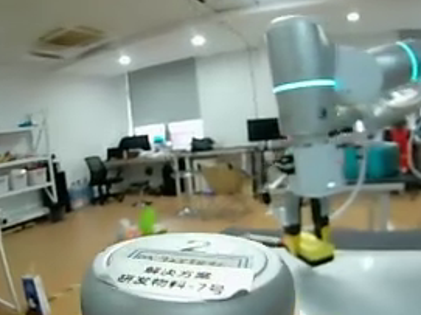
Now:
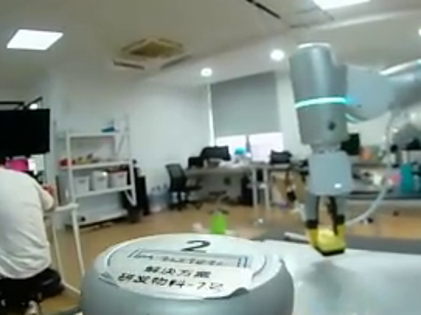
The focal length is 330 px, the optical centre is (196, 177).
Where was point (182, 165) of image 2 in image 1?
[101, 157]
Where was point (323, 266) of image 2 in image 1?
[308, 273]
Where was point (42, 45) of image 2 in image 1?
out of view
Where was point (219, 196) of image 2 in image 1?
[141, 187]
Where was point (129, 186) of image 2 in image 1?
[49, 183]
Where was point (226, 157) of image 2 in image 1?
[145, 147]
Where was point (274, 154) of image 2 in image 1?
[195, 141]
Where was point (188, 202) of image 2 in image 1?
[110, 195]
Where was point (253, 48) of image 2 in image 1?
[174, 34]
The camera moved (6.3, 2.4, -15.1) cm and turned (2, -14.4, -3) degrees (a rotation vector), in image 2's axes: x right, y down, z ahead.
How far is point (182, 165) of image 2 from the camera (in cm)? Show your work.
Same point in image 1: (101, 157)
Lens distortion: small
With the camera's turn undone = (101, 157) rotated by (-2, 14.4, 3) degrees = (187, 167)
Disparity in x = 187 − 182 = 5 px, too small to triangulate
Depth ≈ 606.5 cm
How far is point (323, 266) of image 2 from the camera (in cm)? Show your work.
Same point in image 1: (308, 273)
Lens distortion: too large to triangulate
Depth ≈ 65.9 cm
